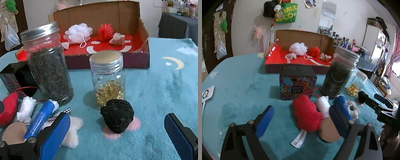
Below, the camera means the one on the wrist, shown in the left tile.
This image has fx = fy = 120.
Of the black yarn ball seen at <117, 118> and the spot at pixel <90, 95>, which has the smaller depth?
The black yarn ball seen at <117, 118>, by the look of it.
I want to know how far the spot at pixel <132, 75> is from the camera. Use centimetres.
I'd say 24.0 centimetres.
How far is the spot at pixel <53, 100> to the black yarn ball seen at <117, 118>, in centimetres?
Roughly 11.2 centimetres.
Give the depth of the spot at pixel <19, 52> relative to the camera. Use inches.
I'd say 12.1 inches.
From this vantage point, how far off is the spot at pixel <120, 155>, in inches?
Looks like 4.6 inches.
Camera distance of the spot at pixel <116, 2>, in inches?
Its depth is about 15.3 inches.
